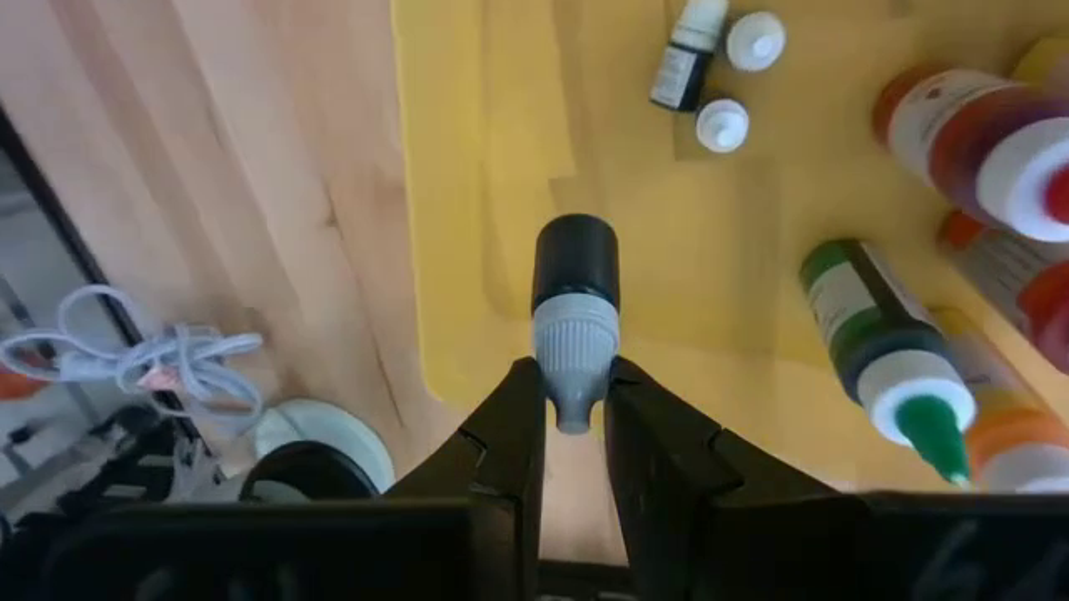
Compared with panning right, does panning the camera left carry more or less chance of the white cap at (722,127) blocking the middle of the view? less
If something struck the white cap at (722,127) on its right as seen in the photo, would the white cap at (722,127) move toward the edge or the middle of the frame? the middle
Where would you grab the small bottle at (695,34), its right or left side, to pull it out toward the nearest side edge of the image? right
